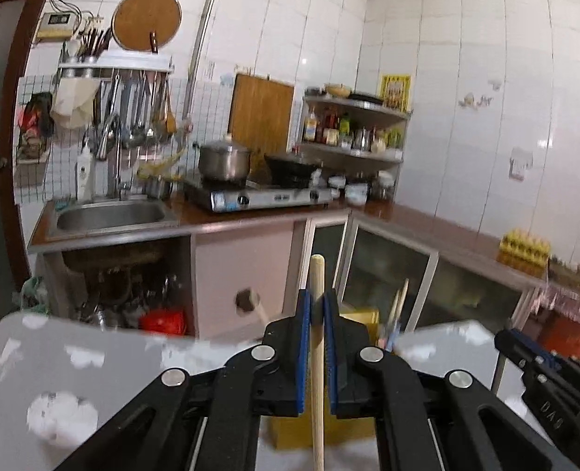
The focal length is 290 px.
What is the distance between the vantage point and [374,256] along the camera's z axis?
5.006ft

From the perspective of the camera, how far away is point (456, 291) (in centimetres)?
119.0

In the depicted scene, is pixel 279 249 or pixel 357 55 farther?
pixel 357 55

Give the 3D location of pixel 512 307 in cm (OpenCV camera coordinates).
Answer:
(97.2, 33.1, 96.2)

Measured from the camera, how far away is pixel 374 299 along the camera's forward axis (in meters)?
1.561

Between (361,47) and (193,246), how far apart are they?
204.7 cm

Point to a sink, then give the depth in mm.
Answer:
[109, 215], 976 mm

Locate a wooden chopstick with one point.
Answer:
(317, 397)

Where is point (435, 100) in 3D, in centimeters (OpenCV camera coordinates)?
(95.6, -90.6, 159.8)

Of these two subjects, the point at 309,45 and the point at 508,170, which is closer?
the point at 508,170

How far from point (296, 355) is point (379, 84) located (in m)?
2.270

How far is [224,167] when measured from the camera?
1.205m

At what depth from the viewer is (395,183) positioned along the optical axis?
193.1 centimetres

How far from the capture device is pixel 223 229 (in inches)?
41.85

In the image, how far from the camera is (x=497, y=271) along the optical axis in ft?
3.238

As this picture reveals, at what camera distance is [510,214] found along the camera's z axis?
134.4cm

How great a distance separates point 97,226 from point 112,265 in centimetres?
15.1

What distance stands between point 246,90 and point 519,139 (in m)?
1.644

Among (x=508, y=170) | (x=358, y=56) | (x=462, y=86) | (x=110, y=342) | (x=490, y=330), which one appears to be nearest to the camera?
(x=110, y=342)
